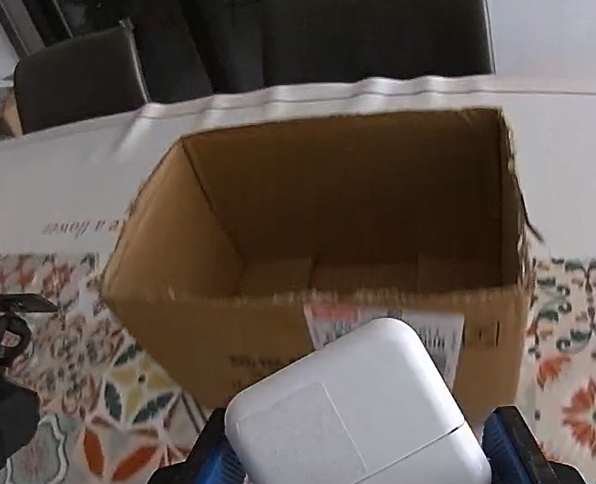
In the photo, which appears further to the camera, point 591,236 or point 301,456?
point 591,236

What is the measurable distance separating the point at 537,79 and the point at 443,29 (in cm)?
20.1

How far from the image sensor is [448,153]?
0.304m

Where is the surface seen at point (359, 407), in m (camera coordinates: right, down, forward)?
(0.011, 0.030, 0.090)

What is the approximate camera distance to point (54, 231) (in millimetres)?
621

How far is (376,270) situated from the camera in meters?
0.401

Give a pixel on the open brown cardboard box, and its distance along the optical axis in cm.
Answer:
(322,247), 40.5 cm

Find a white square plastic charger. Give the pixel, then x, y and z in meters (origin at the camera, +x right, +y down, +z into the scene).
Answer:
[357, 457], at (0.010, 0.039, 0.087)

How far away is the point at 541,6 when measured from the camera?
1208mm

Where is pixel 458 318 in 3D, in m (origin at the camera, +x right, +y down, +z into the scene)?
(0.070, 0.033, 0.218)

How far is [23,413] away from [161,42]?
74.82 inches

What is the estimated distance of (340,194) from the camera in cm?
35.7

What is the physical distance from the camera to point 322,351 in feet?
0.311

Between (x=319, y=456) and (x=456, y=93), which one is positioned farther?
(x=456, y=93)

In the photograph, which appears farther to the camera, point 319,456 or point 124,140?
point 124,140

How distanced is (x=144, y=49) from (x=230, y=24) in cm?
42.4

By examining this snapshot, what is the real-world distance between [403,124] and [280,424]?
0.243m

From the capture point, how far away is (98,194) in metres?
0.644

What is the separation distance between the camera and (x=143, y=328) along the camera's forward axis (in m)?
0.288
